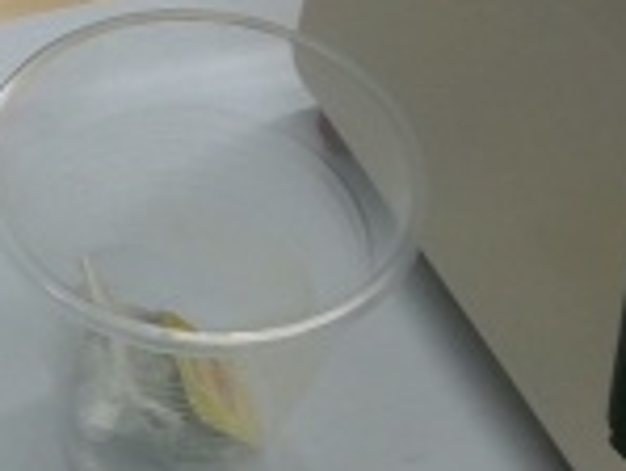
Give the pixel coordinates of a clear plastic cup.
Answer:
(191, 267)

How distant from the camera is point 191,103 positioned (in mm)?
170

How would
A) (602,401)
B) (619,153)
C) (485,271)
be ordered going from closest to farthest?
(619,153) → (602,401) → (485,271)

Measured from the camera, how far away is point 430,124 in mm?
218

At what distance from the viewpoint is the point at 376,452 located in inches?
8.82

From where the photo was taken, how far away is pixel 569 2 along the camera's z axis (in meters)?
0.171

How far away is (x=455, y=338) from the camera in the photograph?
24.9cm

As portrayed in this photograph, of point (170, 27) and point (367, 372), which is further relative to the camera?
point (367, 372)

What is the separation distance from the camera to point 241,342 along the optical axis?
0.130 meters

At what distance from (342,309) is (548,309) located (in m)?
0.080

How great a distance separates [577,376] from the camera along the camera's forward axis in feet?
0.650

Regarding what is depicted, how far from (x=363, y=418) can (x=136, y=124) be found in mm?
100

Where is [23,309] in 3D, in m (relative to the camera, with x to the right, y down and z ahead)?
(-0.075, 0.019, 0.228)

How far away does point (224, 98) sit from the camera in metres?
0.170

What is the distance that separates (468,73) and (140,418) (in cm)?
10.1

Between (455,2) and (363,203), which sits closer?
(363,203)

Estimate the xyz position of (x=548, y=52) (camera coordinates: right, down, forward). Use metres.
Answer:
(0.044, -0.035, 0.180)

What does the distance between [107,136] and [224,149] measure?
23 mm
